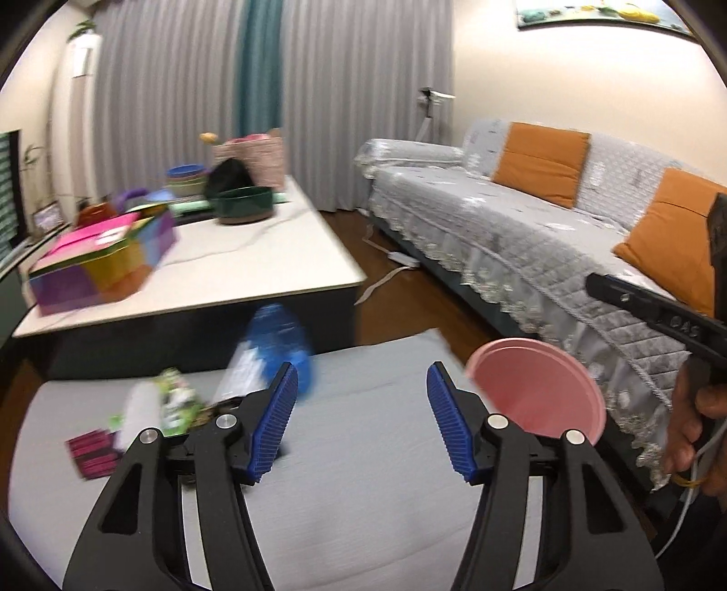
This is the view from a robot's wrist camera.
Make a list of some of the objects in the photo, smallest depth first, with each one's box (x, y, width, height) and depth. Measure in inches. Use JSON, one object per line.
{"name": "green snack package", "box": [154, 368, 50, 68], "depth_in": 9.5}
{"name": "blue plastic bottle", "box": [246, 304, 65, 94], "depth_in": 11.6}
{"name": "pink plastic basin", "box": [466, 338, 140, 106], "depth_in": 17.5}
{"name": "dark green bowl", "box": [206, 186, 68, 38], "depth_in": 20.0}
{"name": "blue bowl", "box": [167, 164, 38, 15], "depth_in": 24.6}
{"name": "gray sofa", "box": [356, 120, 341, 368], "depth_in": 25.1}
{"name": "pink woven basket", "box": [213, 137, 72, 55], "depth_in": 27.4}
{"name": "orange pillow", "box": [493, 123, 97, 85], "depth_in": 39.5}
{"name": "white power strip", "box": [388, 251, 32, 17], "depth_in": 52.8}

